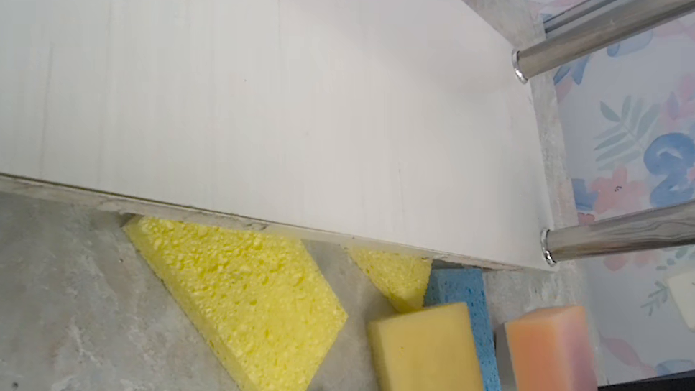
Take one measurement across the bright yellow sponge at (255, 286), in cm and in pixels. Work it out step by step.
Actual size ≈ 7.4 cm
Edge pixels: (198, 329), (306, 250)
Size in the image = √((306 - 198)² + (329 - 250)²) = 134 px
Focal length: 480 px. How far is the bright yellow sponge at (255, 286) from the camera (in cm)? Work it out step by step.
Depth = focal length × actual size / size in the image = 480 × 7.4 / 134 = 26.5 cm
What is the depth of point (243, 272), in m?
0.24
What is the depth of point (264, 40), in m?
0.22
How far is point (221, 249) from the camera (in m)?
0.24
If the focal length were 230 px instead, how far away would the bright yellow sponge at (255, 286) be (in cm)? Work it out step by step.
Depth = focal length × actual size / size in the image = 230 × 7.4 / 134 = 12.7 cm
